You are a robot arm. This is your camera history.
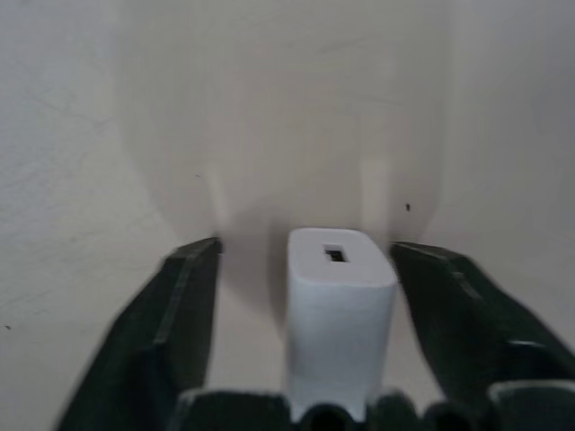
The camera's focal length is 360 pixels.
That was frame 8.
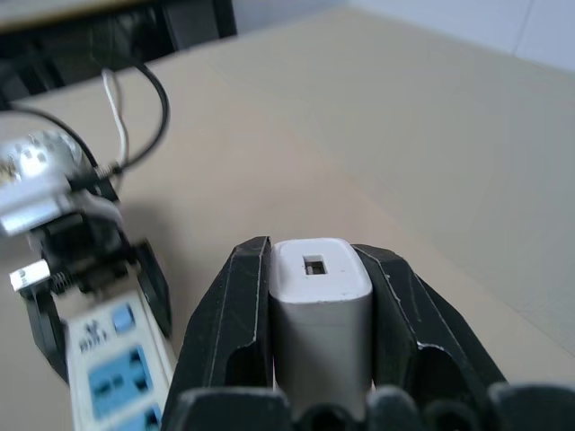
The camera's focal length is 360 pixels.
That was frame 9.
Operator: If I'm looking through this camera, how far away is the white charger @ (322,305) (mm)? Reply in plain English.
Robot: The camera is 69 millimetres from the white charger @ (322,305).
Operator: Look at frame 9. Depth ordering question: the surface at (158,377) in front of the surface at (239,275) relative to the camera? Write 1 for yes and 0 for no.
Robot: 0
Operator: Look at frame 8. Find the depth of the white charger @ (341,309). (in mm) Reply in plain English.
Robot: Maybe 78 millimetres.
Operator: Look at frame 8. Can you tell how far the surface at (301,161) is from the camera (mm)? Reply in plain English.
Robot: Maybe 101 millimetres.
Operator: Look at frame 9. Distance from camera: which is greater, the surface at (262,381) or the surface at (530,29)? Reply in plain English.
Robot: That would be the surface at (530,29).
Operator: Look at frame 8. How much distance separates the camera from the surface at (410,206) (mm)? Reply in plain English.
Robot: It's roughly 105 millimetres from the lens.
